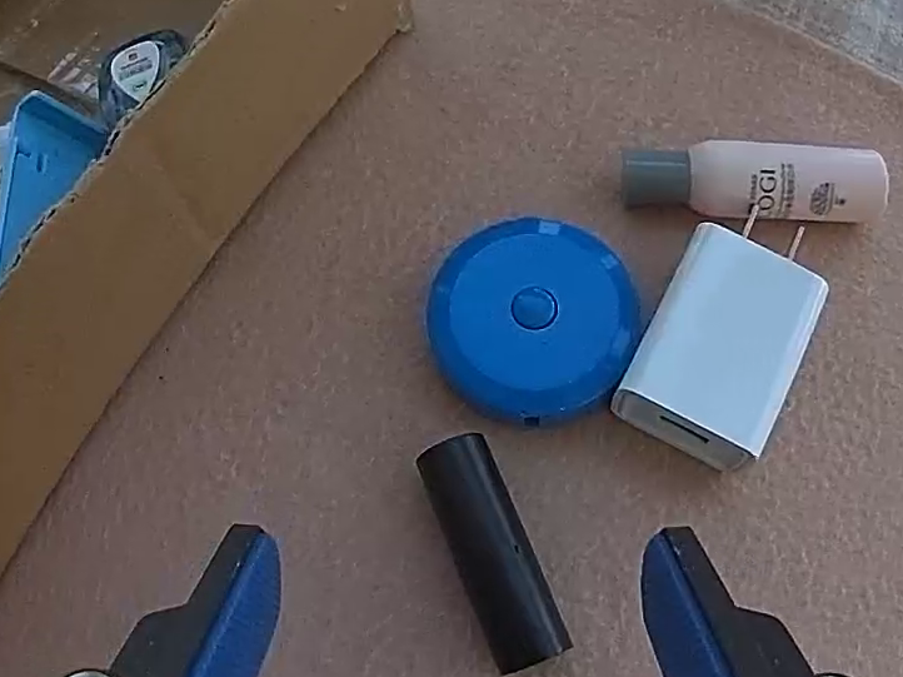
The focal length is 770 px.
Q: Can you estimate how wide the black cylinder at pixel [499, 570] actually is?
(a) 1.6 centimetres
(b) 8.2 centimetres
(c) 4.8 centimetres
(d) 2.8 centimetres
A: (a)
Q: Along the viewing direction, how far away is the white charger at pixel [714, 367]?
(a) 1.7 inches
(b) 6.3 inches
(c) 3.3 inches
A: (b)
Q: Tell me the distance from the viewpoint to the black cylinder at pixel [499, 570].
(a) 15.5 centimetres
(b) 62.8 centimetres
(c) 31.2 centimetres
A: (a)
